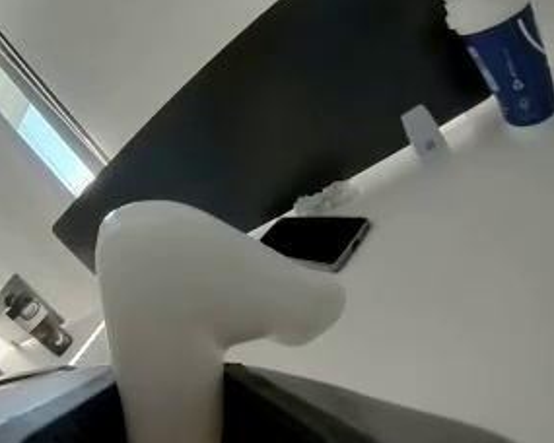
| pixel <30, 8> depth | 47.2 centimeters |
| d(pixel <125, 107>, pixel <218, 290>) | 70.2 centimeters |
| pixel <131, 0> to pixel <261, 201> dist | 52.9 centimeters |
| lens-to-pixel <125, 107> distance | 61.8 centimeters |
| pixel <343, 107> camera distance | 36.5 centimeters |
| deeper object, pixel <131, 0> vs pixel <218, 290> | Pixel <131, 0> |
